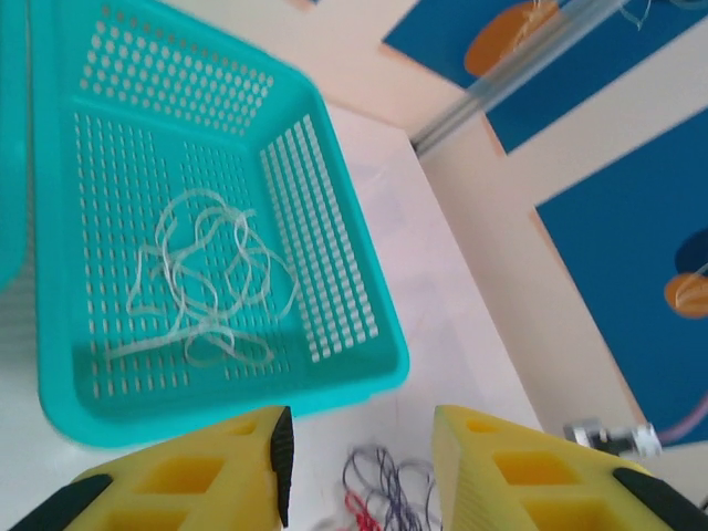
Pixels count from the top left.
I need to know which is nearer the camera, the surface at (x=470, y=326) or the snarl located at (x=382, y=491). Answer in JSON. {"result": "snarl located at (x=382, y=491)"}
Verify: the surface at (x=85, y=251) has smaller depth from the camera than the surface at (x=506, y=328). Answer in JSON. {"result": true}
Estimate the distance between the camera and the surface at (x=576, y=454). I need it in millimetres. Answer in JSON. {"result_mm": 68}
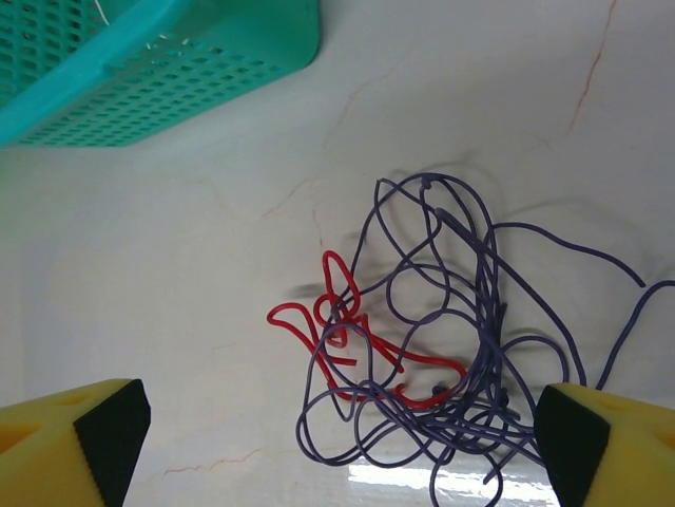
Verify: the surface at (x=352, y=308) has smaller depth from the camera than the surface at (x=476, y=408). Answer in JSON. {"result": false}
Estimate the distance between the camera and the surface at (x=305, y=81). I need it in millimetres. Answer in JSON. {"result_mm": 227}
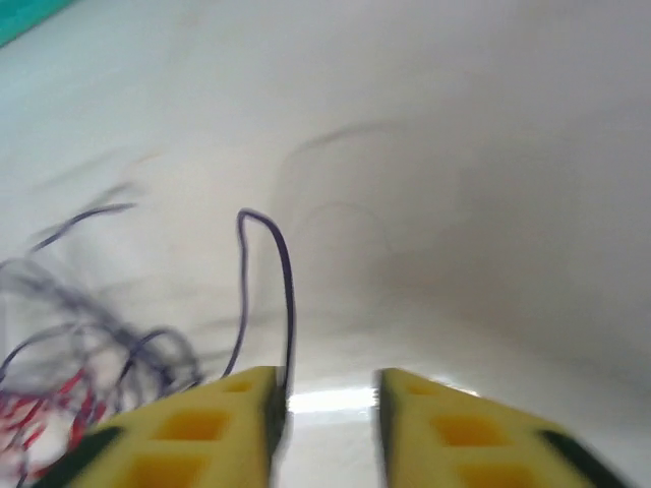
Estimate the distance between the camera and the surface at (x=208, y=434). I need it in millimetres. Answer in JSON. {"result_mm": 74}
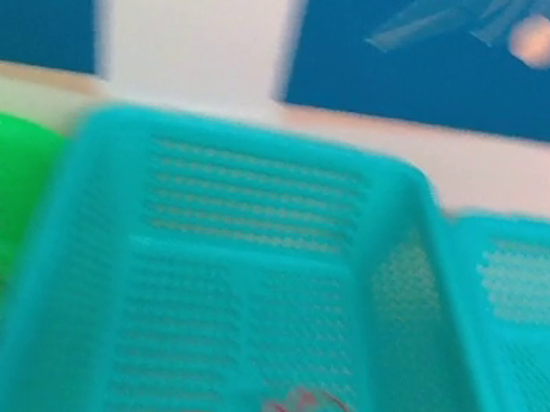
Estimate the distance between the camera and the surface at (x=219, y=80). I need it in millimetres. Answer in JSON. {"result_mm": 467}
